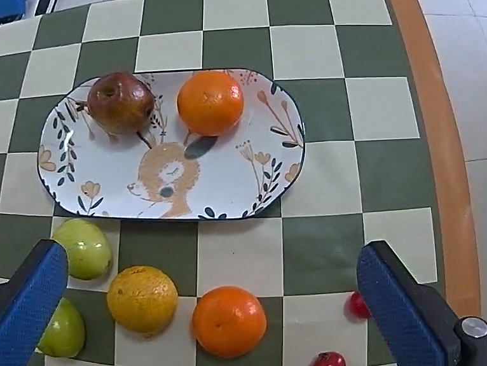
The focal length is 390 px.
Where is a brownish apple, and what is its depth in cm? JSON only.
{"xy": [119, 102], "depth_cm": 36.1}
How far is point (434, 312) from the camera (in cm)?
7.2
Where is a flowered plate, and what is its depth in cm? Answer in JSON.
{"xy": [166, 170], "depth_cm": 38.8}
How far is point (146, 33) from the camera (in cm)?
47.0
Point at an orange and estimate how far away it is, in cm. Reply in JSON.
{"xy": [212, 102], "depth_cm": 35.6}
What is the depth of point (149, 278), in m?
0.307
